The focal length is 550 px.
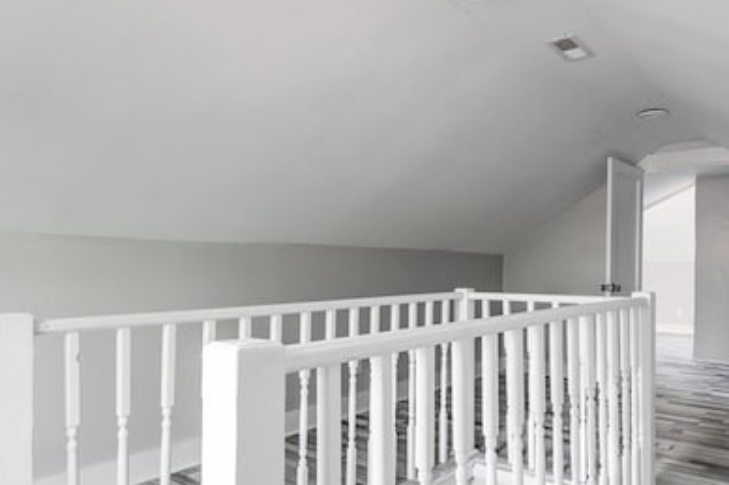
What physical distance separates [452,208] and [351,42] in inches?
78.6

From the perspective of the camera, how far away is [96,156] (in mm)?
2363

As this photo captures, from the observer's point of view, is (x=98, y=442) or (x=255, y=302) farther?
(x=255, y=302)

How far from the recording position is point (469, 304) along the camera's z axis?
2.98 m

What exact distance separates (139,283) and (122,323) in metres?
1.25

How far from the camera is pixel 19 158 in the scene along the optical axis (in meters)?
2.24

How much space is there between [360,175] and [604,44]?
4.80 ft

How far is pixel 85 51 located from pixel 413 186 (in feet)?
6.65

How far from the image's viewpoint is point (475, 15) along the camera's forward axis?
7.82ft

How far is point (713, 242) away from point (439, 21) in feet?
16.2

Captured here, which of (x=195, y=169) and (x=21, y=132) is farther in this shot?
(x=195, y=169)

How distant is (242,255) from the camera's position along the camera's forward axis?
3.39 metres

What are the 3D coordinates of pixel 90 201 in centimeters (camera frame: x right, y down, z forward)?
(-119, -18, 259)

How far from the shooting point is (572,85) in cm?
314

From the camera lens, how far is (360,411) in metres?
3.87

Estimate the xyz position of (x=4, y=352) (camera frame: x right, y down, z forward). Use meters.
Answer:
(-0.92, 0.29, 1.53)

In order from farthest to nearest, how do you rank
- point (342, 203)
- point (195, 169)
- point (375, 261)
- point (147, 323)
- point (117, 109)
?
point (375, 261)
point (342, 203)
point (195, 169)
point (117, 109)
point (147, 323)

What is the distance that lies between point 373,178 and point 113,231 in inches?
54.7

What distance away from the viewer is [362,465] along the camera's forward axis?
299cm

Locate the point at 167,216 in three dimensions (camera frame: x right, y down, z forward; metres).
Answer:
(-0.96, -0.13, 2.88)

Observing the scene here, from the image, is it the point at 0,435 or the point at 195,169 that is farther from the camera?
the point at 195,169

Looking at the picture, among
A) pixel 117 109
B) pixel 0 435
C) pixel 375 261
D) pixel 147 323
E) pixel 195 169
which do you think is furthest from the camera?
pixel 375 261

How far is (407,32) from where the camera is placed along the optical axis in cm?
237
